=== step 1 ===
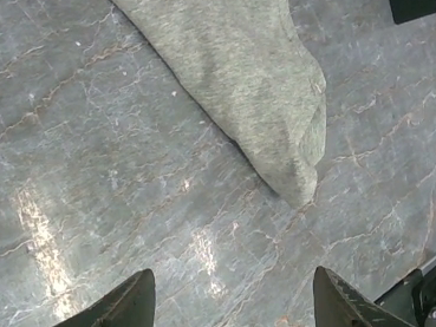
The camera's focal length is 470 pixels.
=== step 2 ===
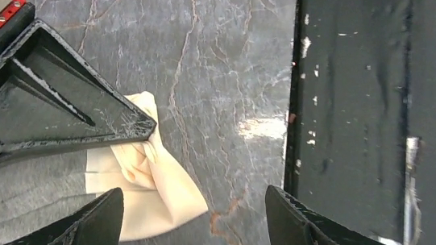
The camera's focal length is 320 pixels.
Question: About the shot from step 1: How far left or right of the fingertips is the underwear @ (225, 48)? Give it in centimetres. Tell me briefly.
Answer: About 0.5 centimeters to the left, I think.

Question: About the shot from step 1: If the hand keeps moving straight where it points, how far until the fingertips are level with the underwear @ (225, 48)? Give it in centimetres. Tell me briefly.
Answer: About 17.4 centimeters.

